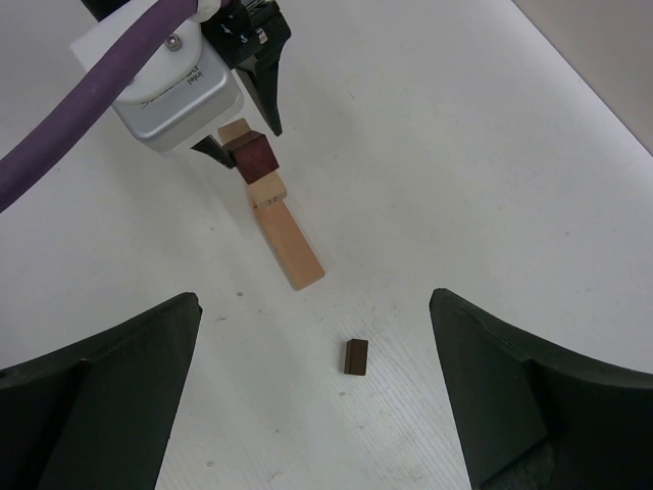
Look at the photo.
Input: Does moving the dark reddish-brown block at pixel column 250, row 150 leftward, as the camera sees it, eat into the gap between it and the small dark block at pixel column 357, row 347? Return JSON.
Output: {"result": "no"}
Input: To slide the dark reddish-brown block at pixel column 250, row 150 horizontally in the image until it touches the small dark block at pixel column 357, row 347, which way does the dark reddish-brown block at pixel column 250, row 150 move, left or right? Return JSON.
Output: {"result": "right"}
